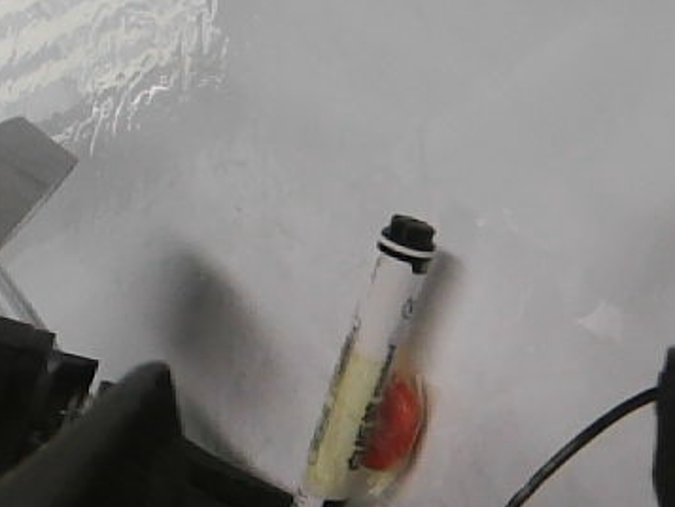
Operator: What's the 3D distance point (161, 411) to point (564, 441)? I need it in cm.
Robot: About 16 cm
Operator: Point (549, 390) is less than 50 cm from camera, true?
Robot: Yes
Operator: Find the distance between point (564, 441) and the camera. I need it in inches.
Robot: About 9 in
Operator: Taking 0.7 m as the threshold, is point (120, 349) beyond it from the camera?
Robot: No
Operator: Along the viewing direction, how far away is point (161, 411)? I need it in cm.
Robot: About 11 cm
